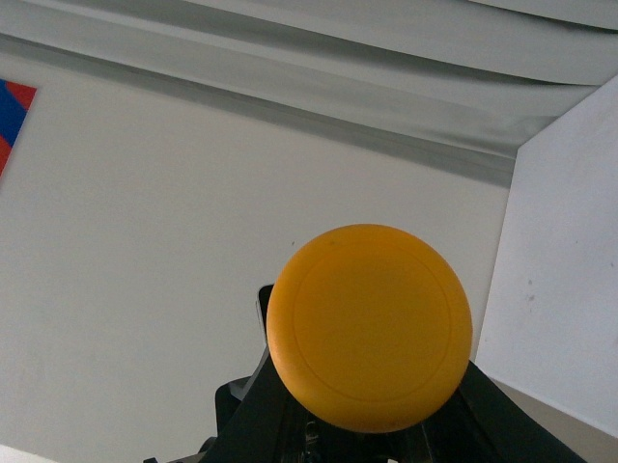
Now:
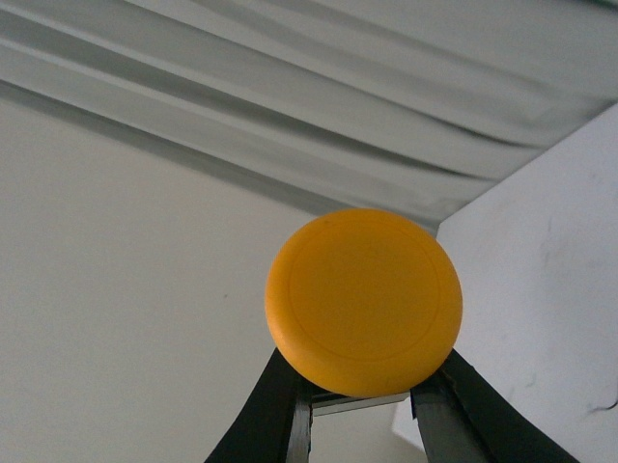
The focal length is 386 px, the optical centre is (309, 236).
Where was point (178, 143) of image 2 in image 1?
[228, 90]
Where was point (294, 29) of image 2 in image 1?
out of view
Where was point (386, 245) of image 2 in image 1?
moved
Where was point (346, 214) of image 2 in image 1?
moved
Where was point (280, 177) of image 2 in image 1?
[337, 115]
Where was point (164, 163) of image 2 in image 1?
[217, 113]
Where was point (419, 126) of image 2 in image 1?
[498, 29]
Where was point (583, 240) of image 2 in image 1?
out of view
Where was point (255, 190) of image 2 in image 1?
[311, 131]
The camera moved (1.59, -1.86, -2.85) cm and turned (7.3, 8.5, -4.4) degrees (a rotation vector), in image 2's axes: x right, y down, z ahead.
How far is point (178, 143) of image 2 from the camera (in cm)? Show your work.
In image 1: (228, 90)
Lens distortion: small
Without the rotation = (228, 90) rotated by (-7.3, -8.5, 4.4) degrees = (180, 131)
Shift in y = 131 - 143 = -12 px
Pixels from centre = 131 - 236 = -105 px
Depth = (focal length * move down - pixels from centre * move ahead) / shift = (386 * (-1.86) - (-105) * (-2.85)) / (-12) = (-717.96 - 299.25) / (-12) = -1017.21 / (-12) = 84.8 cm
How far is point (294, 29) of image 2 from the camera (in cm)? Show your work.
In image 1: out of view, so can't triangulate
Depth by eye ~ 45.7 cm
